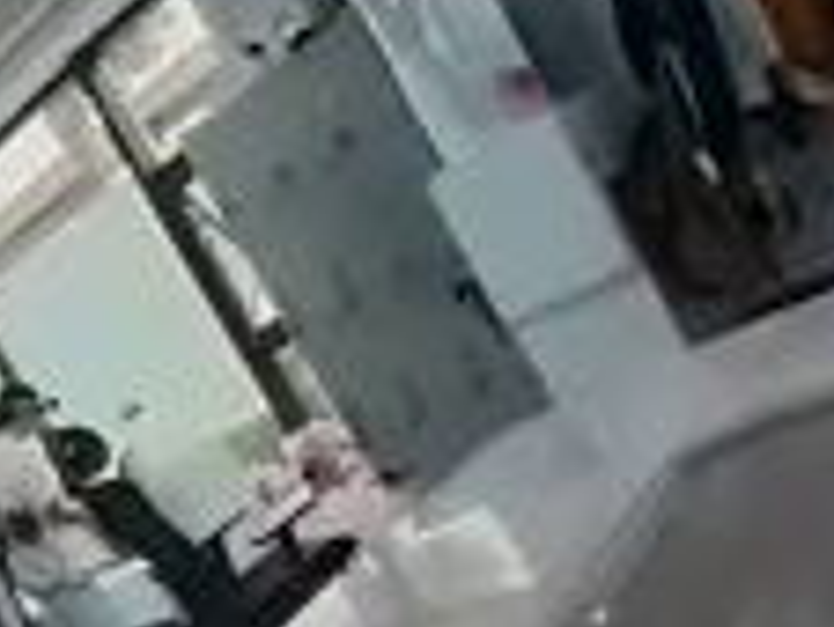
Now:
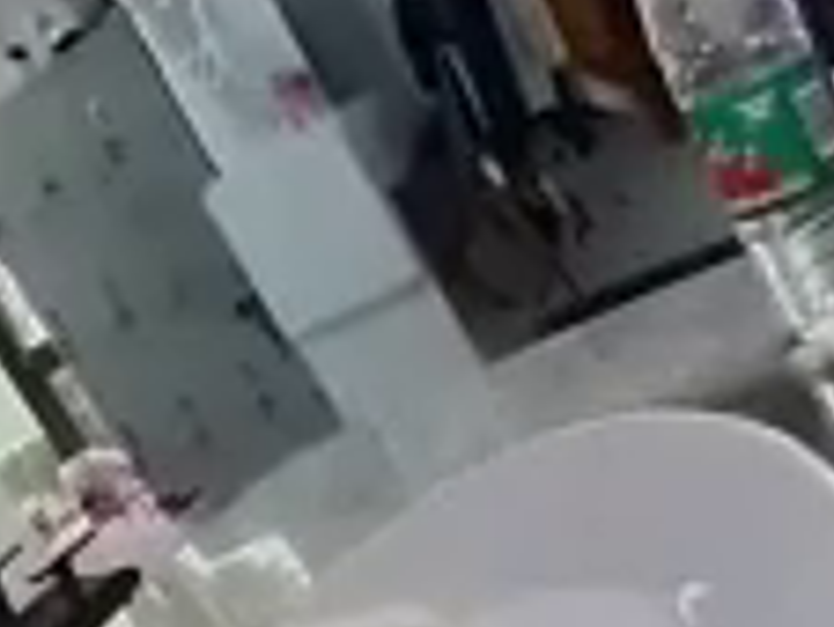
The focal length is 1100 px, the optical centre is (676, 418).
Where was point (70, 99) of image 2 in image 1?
[303, 92]
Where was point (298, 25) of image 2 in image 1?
[521, 23]
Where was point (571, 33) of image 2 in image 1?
[785, 30]
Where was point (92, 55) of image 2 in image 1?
[324, 51]
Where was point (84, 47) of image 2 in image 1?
[317, 44]
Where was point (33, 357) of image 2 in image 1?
[261, 335]
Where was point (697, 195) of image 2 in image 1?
out of view
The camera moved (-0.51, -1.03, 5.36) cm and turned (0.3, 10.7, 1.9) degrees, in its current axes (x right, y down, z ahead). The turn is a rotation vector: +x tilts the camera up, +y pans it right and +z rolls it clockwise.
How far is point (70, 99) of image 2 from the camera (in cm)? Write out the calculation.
Match in image 1: (303, 92)
Lens distortion: too large to triangulate
Depth: about 294.9 cm
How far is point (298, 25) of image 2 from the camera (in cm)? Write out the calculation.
Match in image 1: (521, 23)
Lens distortion: too large to triangulate
Depth: about 289.5 cm
